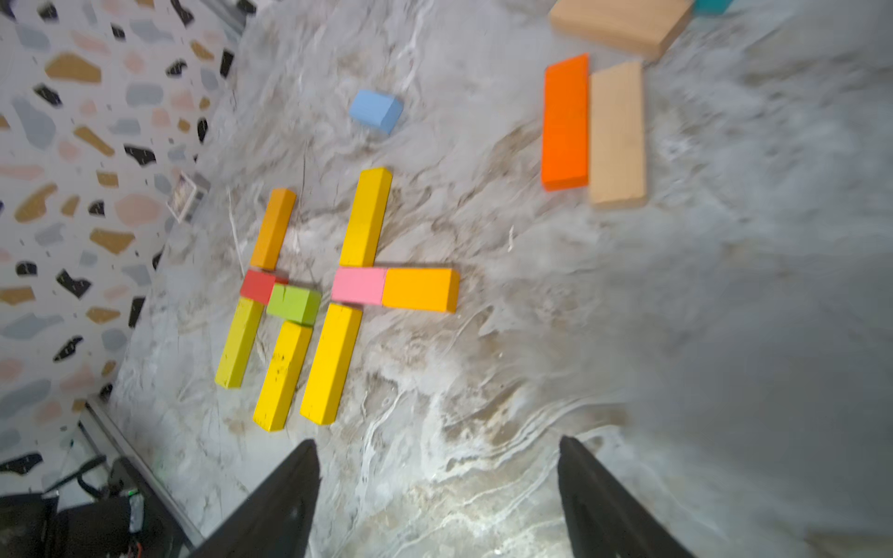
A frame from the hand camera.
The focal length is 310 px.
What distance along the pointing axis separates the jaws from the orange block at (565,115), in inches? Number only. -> 7
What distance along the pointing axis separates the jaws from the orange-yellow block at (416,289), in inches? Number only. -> 6
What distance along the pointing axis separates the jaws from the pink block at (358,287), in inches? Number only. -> 7
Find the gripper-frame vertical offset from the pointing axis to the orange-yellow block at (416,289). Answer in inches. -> 1 down
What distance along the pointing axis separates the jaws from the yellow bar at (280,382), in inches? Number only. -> 6
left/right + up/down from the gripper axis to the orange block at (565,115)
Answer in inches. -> 3 right / 3 up
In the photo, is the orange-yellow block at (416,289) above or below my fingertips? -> above
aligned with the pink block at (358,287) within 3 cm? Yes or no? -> no
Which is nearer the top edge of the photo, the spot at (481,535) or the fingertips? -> the fingertips
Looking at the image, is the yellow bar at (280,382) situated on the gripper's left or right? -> left
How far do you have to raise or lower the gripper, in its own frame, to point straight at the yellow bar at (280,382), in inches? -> 5 down
